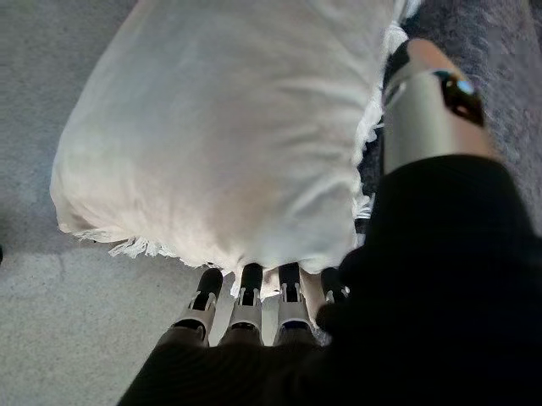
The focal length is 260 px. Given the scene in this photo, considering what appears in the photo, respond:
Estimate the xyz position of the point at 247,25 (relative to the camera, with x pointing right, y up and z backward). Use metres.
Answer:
(-0.013, 0.111, -0.160)

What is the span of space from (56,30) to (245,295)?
0.462 meters

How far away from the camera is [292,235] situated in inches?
6.06

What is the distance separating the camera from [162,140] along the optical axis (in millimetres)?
172

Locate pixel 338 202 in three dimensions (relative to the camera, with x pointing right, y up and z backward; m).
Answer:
(0.044, 0.002, -0.161)

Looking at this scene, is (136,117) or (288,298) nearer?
(288,298)

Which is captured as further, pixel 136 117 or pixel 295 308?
pixel 136 117

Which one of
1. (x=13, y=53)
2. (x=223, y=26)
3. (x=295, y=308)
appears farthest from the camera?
(x=13, y=53)

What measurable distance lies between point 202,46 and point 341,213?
5.50 inches

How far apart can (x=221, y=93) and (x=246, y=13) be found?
53 mm

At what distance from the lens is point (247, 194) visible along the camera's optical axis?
149 millimetres

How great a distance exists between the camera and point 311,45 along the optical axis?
0.517 feet

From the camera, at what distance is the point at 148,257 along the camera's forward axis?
1.354ft

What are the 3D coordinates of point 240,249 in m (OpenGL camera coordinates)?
(-0.017, -0.027, -0.157)

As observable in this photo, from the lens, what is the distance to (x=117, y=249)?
0.380 metres

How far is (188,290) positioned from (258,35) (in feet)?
1.319

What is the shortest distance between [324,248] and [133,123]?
16.0cm

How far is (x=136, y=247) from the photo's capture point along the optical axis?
387mm

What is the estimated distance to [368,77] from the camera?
172 millimetres

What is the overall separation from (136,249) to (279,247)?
0.316m

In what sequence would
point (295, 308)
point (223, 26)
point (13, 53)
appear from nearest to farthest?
point (295, 308), point (223, 26), point (13, 53)

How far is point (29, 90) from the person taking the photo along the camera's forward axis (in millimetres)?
341

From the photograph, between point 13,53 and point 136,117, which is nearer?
point 136,117
